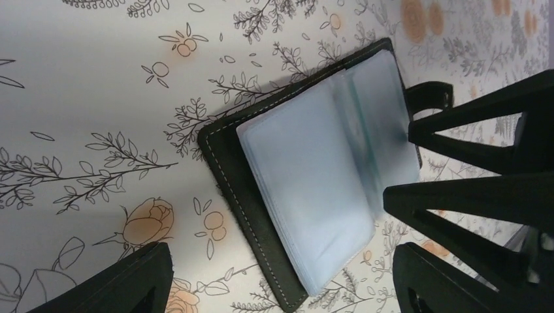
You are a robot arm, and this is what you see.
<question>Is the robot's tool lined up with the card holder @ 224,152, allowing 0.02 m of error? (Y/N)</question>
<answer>N</answer>
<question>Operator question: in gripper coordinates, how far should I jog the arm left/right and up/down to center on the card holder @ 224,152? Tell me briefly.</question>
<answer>Go 0.025 m left and 0.022 m up.</answer>
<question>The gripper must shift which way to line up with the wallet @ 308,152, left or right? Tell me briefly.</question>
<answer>I'm going with right.</answer>
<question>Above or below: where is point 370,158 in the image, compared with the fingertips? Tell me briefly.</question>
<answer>In the image, point 370,158 is above the fingertips.</answer>
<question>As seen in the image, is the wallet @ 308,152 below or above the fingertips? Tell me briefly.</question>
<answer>In the image, the wallet @ 308,152 is above the fingertips.</answer>
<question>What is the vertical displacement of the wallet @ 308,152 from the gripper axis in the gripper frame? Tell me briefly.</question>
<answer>Moving 0.015 m up aligns it.</answer>
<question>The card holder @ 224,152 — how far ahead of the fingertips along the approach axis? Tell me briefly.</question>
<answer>About 0.037 m, forward only.</answer>
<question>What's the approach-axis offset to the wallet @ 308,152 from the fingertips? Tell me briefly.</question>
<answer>Around 0.054 m to go.</answer>
